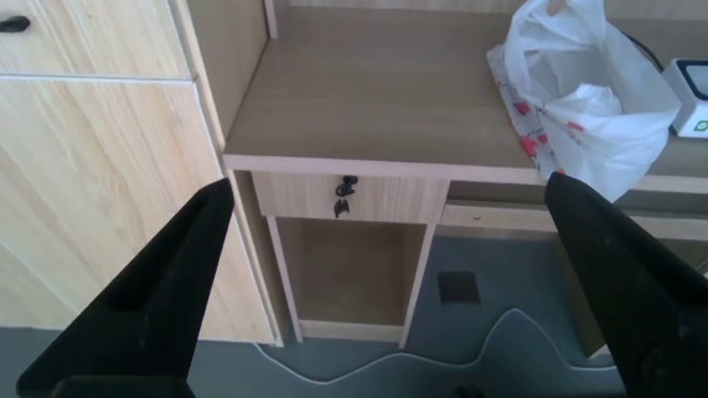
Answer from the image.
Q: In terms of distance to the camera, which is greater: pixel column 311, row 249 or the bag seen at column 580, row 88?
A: Probably pixel column 311, row 249.
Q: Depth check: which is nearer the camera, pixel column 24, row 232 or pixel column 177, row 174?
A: Pixel column 177, row 174, by the look of it.
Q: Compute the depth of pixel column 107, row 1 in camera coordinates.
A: Roughly 38.9 cm.
